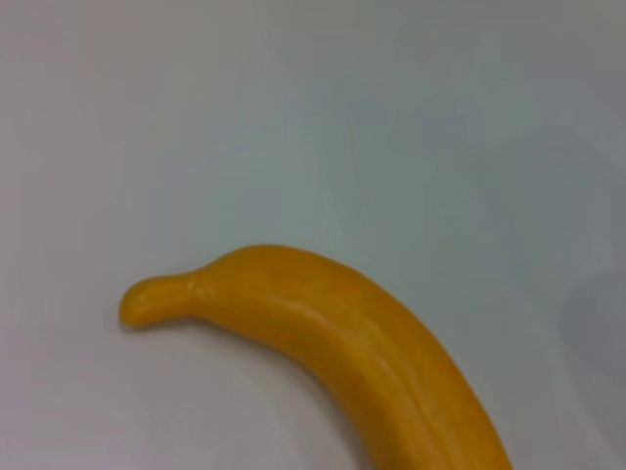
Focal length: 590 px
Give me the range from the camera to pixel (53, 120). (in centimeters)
26

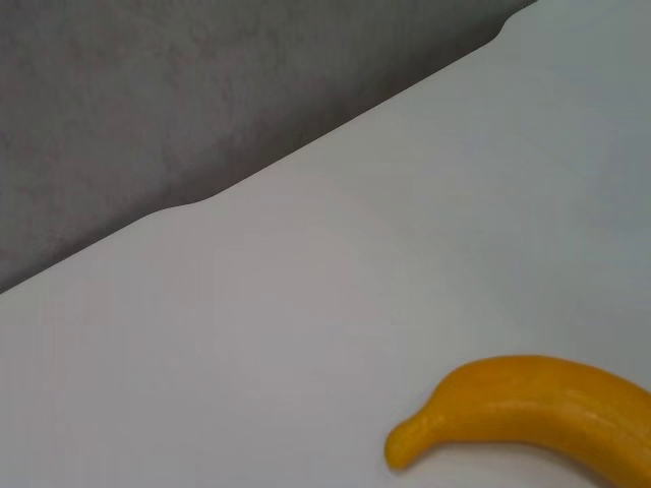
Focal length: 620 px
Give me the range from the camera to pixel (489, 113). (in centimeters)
48

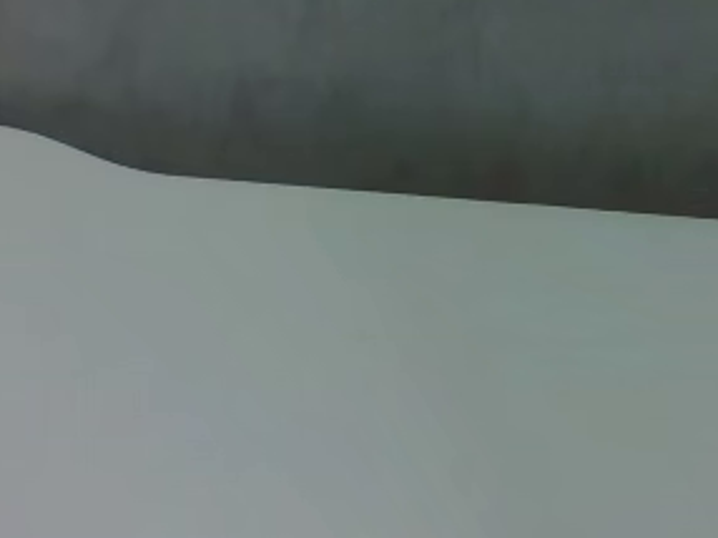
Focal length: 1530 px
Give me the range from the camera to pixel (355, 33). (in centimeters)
50

